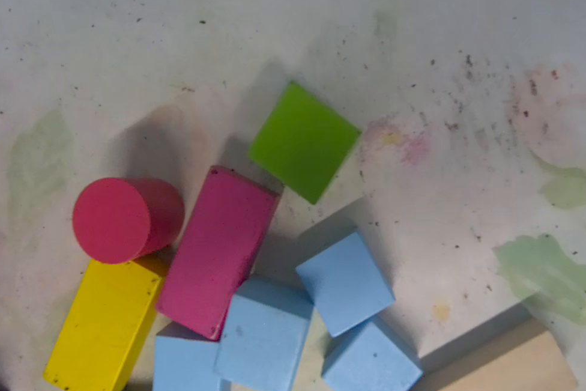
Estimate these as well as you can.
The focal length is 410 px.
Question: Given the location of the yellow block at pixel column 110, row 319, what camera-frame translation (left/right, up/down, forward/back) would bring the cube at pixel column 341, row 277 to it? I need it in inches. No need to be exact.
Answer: left: 4, then down: 1, then forward: 0

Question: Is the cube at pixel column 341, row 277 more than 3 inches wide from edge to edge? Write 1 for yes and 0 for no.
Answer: 0

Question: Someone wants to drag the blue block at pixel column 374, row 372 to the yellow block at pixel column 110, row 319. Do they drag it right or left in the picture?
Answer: left

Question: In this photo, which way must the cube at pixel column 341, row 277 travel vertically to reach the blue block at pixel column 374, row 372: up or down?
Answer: down

